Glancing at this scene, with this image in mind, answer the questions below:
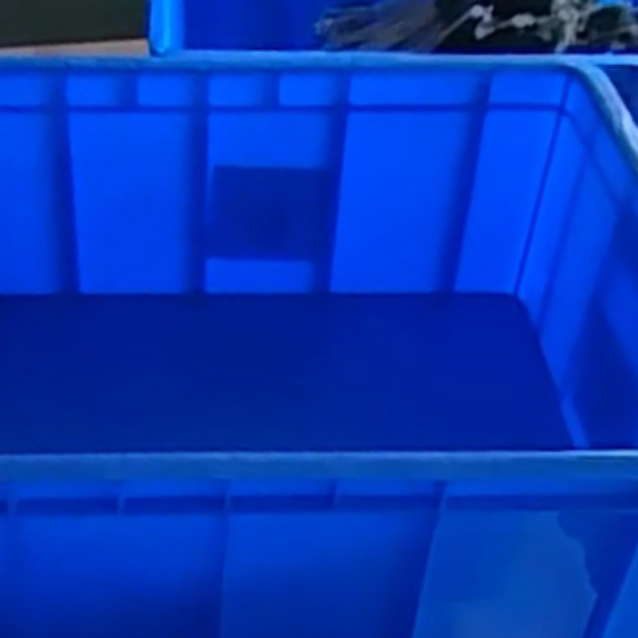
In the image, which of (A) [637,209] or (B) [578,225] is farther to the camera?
(B) [578,225]

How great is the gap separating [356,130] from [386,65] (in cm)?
6.0

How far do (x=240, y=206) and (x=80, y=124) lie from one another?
0.161 metres

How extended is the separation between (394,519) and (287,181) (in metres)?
0.413

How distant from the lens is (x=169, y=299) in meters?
1.042

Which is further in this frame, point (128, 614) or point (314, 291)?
point (314, 291)

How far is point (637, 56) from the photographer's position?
4.189 ft

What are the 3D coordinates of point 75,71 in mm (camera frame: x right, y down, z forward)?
(-193, -196, 882)

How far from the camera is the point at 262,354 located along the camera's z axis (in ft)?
3.458

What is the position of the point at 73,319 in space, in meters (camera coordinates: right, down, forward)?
(-0.224, 0.001, 1.036)

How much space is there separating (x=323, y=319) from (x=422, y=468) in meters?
0.461

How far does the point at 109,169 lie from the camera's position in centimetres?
94.9

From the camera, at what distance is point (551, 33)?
50.26 inches

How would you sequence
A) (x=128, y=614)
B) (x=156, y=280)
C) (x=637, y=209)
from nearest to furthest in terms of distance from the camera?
(x=128, y=614) → (x=637, y=209) → (x=156, y=280)

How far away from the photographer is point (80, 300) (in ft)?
3.393

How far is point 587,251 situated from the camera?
3.005ft

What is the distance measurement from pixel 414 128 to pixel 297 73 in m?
0.112

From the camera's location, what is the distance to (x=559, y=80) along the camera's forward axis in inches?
35.72

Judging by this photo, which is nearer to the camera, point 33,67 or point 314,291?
point 33,67

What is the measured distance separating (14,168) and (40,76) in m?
0.093

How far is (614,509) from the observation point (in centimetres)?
63.7

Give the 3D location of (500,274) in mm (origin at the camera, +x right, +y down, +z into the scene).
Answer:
(158, -41, 1034)

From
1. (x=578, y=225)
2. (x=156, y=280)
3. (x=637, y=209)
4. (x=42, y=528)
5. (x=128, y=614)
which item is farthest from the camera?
(x=156, y=280)
